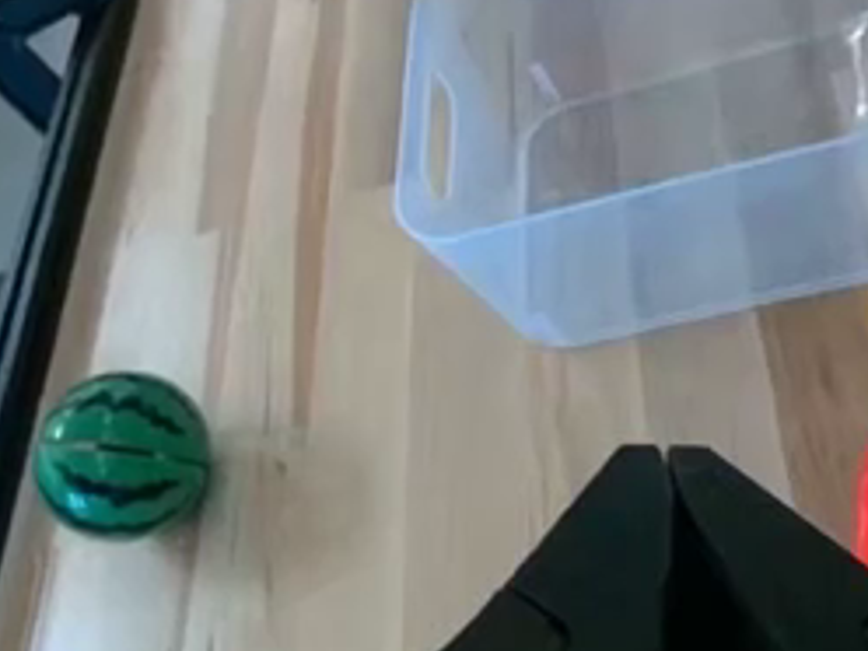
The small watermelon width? 5.9 cm
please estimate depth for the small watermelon 40.1 cm
